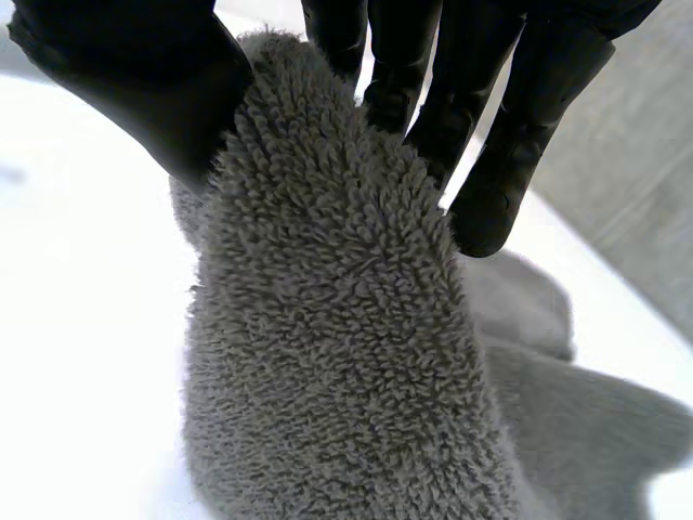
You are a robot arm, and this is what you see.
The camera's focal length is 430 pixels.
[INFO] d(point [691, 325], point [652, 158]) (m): 0.218
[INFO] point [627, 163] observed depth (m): 0.581
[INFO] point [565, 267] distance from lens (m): 0.543
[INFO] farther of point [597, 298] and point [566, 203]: point [566, 203]
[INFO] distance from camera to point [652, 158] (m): 0.556
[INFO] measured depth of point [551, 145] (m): 0.671
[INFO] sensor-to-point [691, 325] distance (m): 0.518
